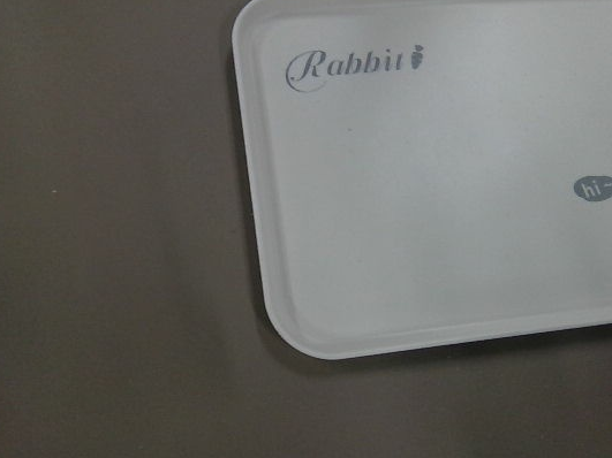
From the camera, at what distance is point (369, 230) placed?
0.302 m

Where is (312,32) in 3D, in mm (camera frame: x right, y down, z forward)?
(4, -121, 335)

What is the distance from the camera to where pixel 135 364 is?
272mm

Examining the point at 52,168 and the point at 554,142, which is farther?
the point at 554,142

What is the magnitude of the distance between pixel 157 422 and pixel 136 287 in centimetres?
7.1

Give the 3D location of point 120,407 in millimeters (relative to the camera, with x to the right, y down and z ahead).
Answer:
(-93, 90, 265)

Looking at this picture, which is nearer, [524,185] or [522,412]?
[522,412]

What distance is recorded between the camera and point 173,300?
0.282 m

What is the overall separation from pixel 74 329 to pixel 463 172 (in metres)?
0.233

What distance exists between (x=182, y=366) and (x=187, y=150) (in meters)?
0.121

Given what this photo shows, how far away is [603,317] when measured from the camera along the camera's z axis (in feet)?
0.951

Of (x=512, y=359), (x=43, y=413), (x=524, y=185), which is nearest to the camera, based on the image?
(x=43, y=413)

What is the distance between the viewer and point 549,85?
33.8 cm

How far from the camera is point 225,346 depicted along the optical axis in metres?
0.278

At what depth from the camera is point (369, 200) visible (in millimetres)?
307

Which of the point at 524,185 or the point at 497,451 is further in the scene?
the point at 524,185

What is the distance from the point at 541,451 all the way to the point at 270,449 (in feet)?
0.461

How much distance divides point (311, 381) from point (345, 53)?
0.644 feet

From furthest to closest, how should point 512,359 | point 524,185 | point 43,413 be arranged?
point 524,185 > point 512,359 > point 43,413

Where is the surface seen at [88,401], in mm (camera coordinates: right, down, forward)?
(-109, 87, 265)

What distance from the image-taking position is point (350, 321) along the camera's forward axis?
28.6 centimetres

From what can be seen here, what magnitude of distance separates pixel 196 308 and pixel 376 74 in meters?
0.176

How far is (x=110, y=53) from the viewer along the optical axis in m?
0.321
